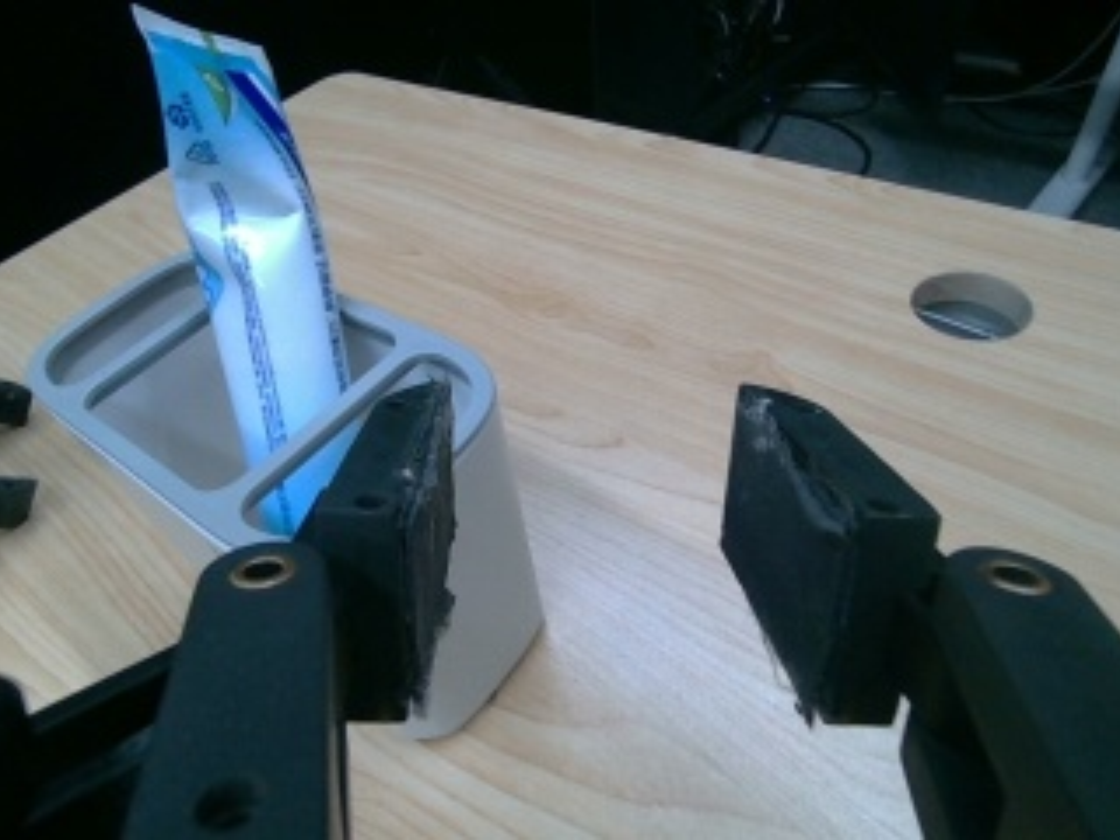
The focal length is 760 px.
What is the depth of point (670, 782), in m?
0.227
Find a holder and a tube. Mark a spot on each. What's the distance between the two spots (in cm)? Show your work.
Holder: at (481, 526), depth ≈ 20.3 cm
Tube: at (250, 264), depth ≈ 20.7 cm
Difference in the image plane ≈ 9.5 cm
Depth difference = 20.7 - 20.3 = 0.4 cm
Distance = sqrt(difference in the image plane^2 + depth difference^2) = sqrt(9.5^2 + 0.4^2) = 9.5 cm
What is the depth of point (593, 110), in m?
1.640
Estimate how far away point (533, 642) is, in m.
0.265
